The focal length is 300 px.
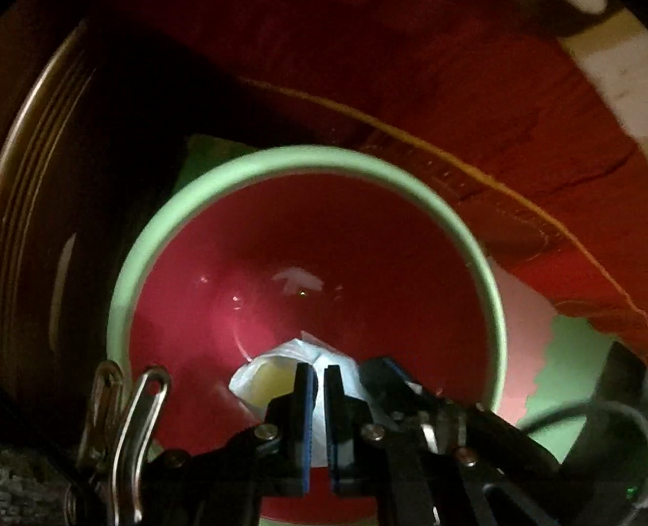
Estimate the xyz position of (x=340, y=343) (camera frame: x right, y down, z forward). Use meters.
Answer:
(0.020, 0.099, 0.362)

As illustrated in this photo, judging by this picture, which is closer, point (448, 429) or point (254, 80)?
point (448, 429)

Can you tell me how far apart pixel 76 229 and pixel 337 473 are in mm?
242

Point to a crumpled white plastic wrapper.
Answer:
[265,378]

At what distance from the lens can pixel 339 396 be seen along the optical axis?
9.7 centimetres

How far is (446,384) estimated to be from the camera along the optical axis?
21.9cm

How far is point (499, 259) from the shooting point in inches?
17.47

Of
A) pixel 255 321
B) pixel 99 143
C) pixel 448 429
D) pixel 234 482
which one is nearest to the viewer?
pixel 234 482

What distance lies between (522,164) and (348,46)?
0.163 metres

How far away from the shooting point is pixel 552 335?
49.3cm

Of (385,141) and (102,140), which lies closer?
(102,140)

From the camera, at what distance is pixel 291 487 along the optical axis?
0.060m

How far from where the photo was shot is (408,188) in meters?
0.158

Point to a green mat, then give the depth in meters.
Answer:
(567,367), 0.505 meters

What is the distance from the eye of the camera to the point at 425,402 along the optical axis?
0.120 m

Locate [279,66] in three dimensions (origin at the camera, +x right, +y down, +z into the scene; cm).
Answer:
(-2.8, -13.4, 16.8)

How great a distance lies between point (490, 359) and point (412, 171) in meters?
0.182

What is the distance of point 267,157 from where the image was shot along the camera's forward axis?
0.135 metres

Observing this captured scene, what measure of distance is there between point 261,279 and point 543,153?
1.055ft
